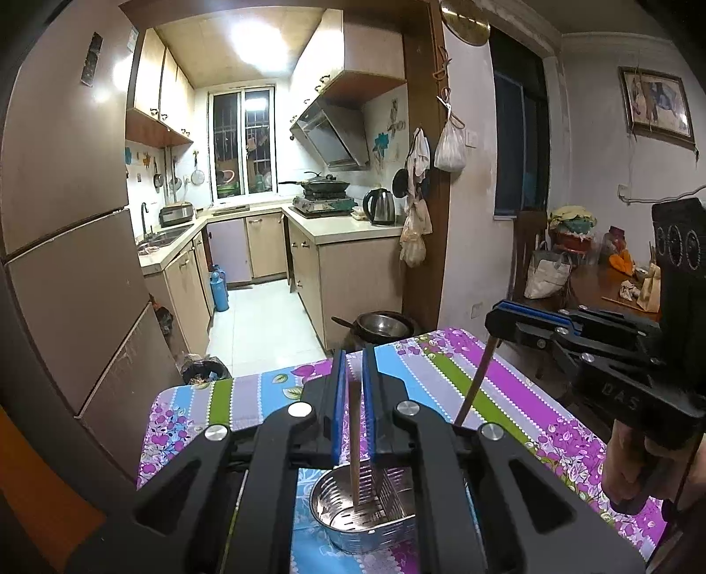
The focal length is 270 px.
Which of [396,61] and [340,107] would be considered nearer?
[396,61]

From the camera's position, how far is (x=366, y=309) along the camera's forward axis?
160.1 cm

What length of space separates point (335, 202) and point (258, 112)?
184.9 centimetres

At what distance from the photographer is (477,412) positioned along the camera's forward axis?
16.44 inches

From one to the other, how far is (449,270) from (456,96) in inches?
34.86

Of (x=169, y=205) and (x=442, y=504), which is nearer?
(x=442, y=504)

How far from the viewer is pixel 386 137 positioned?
1.519m

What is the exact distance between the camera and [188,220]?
226.6 centimetres

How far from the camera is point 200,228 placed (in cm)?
200.8

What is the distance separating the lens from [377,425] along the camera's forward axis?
7.3 cm

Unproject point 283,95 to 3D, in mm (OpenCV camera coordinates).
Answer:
(-803, -2233, 2403)

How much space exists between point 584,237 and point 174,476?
83.45 inches

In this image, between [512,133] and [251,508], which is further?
[512,133]

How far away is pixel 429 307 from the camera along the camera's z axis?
4.822 ft

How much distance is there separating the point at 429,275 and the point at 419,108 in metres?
0.887

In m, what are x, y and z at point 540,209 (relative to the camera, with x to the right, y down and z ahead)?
(1.369, -0.618, 1.591)

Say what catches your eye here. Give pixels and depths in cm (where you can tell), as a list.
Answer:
- floral tablecloth (441, 371): 52.9 cm
- perforated metal utensil holder (362, 517)
- light wooden chopstick (354, 446)

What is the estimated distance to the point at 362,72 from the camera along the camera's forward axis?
1039mm
